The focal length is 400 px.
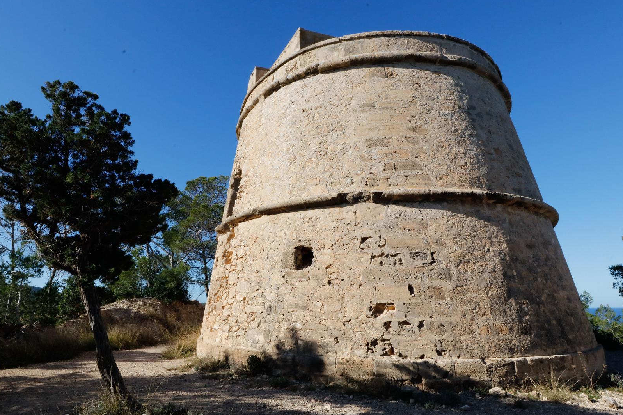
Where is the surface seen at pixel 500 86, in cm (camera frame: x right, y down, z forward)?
(298, -193, 655)

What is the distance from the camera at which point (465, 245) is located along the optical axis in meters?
4.60

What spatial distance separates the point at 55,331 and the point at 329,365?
593 centimetres

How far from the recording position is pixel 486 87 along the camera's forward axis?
6067 millimetres

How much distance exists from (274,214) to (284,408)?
250cm

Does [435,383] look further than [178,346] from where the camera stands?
No

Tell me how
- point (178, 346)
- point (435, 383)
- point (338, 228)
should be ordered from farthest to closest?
1. point (178, 346)
2. point (338, 228)
3. point (435, 383)

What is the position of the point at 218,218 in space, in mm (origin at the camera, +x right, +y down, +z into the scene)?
(-3990, 455, 16566)

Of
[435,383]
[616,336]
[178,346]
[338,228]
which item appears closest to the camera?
[435,383]

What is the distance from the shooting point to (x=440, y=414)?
3535 mm

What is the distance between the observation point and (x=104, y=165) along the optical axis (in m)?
4.54

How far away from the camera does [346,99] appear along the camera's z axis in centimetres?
544

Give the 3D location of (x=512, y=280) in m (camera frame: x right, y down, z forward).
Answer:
(2.22, 0.82, 4.58)

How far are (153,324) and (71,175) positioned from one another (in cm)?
690

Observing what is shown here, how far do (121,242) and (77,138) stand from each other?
181cm

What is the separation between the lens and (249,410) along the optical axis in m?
3.52

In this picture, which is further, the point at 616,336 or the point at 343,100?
the point at 616,336

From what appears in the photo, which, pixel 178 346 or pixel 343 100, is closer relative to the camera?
pixel 343 100

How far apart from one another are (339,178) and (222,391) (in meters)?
2.82

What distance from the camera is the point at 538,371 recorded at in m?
4.24

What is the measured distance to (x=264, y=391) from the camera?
420cm

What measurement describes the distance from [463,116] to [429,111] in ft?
1.58

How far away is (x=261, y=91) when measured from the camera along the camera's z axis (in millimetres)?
6479
